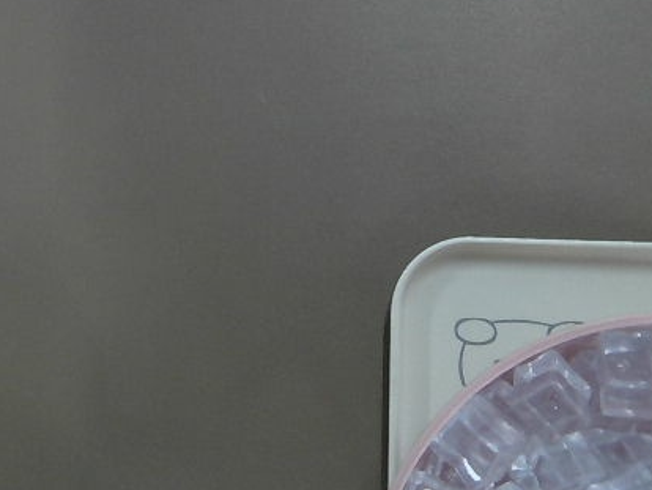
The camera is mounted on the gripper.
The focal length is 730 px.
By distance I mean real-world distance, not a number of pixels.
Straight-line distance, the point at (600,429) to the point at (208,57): 23.5 cm.
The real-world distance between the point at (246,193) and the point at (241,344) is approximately 7.1 cm.
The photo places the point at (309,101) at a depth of 34.5 cm.
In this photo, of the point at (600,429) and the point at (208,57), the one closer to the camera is the point at (600,429).
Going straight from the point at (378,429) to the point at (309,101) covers 15.5 cm.
